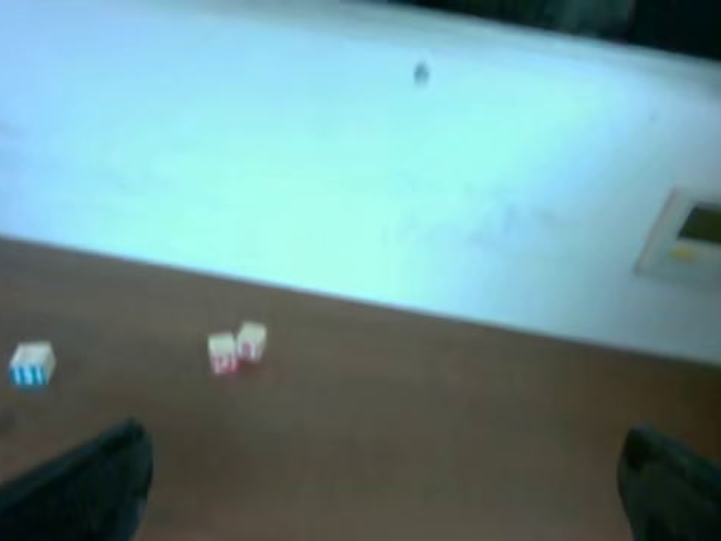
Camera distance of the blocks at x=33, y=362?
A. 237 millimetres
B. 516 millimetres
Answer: B.
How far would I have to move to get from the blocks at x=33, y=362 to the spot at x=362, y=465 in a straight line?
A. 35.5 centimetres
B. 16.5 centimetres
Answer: A.
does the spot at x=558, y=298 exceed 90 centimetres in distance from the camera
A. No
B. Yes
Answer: A.
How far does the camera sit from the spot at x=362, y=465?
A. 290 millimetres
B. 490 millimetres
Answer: B.
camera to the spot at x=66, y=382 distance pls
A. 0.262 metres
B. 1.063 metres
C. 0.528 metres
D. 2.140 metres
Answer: C.
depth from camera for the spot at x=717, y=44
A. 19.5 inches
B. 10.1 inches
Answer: A.
